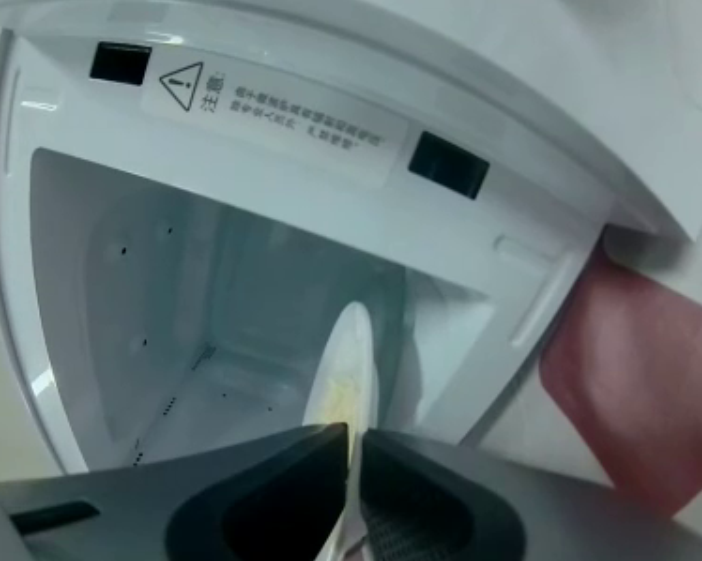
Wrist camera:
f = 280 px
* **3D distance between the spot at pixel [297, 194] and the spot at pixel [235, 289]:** 32.7 centimetres
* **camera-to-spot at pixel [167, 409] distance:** 27.7 centimetres
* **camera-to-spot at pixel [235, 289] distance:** 36.9 centimetres
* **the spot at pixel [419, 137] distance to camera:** 7.1 centimetres
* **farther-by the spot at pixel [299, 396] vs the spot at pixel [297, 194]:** 30.7 centimetres
